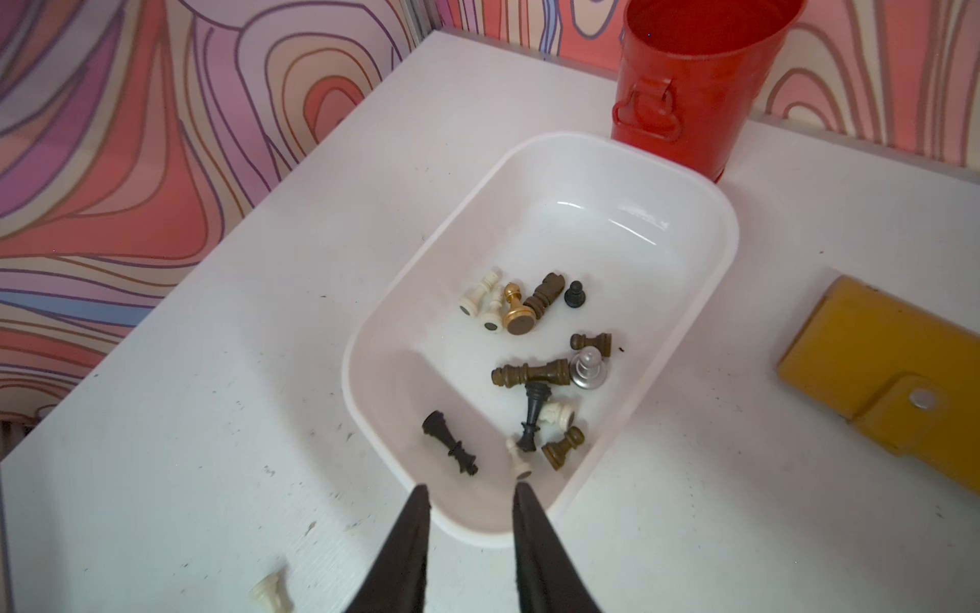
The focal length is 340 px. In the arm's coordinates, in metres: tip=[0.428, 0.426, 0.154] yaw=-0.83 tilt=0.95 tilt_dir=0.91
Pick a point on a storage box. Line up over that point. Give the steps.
Storage box: at (582, 202)
Going straight down, the gripper lands at: (527, 496)
Offset right in the image ≈ 0.062 m
Offset up in the image ≈ 0.213 m
Image right, in the arm's axes = (cos(yaw), sin(yaw)) = (cos(-0.83), sin(-0.83)) = (0.675, -0.738)
Image up, in the arm's axes = (-sin(yaw), cos(yaw)) = (0.738, 0.675)
Move = offset right × image right + offset up × image up = 0.062 × (0.675, -0.738) + 0.213 × (0.738, 0.675) = (0.199, 0.098) m
Target = tip + move = (0.428, 0.426) + (0.199, 0.098) = (0.627, 0.524) m
Distance to move = √(0.199² + 0.098²) = 0.222 m
Lined up before the move (within 0.02 m)? 0.222 ≥ 0.02, so no
